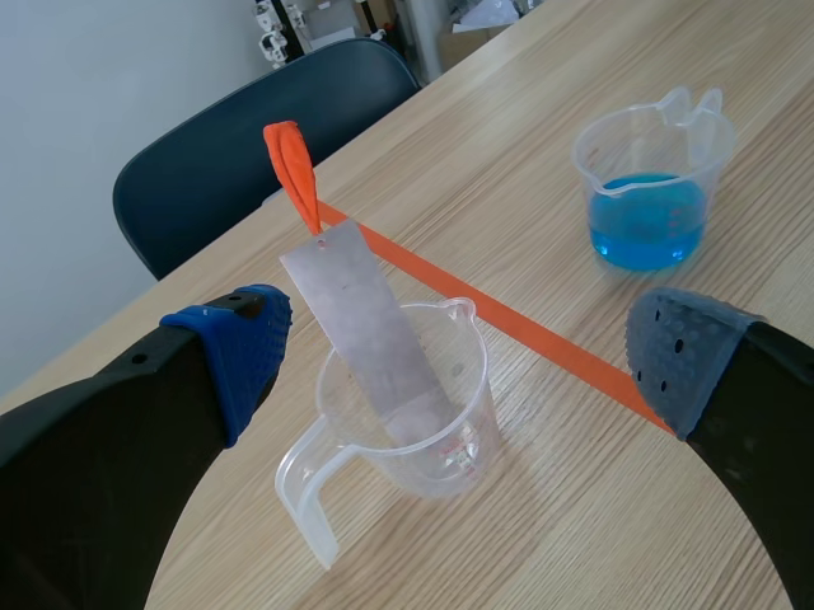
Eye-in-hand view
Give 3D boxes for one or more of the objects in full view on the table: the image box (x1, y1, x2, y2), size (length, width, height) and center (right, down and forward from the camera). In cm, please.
clear plastic measuring cup: [276, 299, 500, 568]; [13.0, 8.4, 8.7]; [-0.6, 7.1, 28.2] cm

